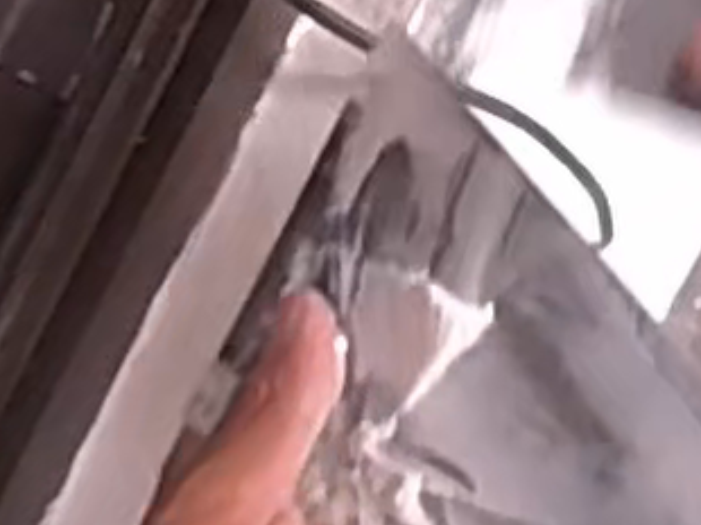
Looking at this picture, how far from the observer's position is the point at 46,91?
49.9 centimetres

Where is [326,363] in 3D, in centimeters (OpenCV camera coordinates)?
(-0.5, 2.3, 37.9)

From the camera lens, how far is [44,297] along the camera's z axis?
515 millimetres

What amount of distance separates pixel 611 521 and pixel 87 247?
0.711 ft

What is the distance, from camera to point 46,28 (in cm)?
49.2

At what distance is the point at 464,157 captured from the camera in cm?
38.7

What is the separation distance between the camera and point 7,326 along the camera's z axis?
0.513m

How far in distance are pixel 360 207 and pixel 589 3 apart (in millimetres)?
81

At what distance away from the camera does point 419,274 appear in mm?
384

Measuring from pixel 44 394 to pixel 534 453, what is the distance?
0.685 feet

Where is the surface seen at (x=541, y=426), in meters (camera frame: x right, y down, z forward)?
(0.043, 0.037, 0.369)

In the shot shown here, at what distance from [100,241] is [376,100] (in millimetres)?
147

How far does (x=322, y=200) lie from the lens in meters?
0.401

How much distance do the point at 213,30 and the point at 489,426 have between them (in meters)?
0.185

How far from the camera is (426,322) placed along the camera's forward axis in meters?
0.380

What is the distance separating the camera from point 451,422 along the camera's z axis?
380 millimetres

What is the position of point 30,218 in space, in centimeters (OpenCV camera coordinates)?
(-9.5, -1.3, 50.7)
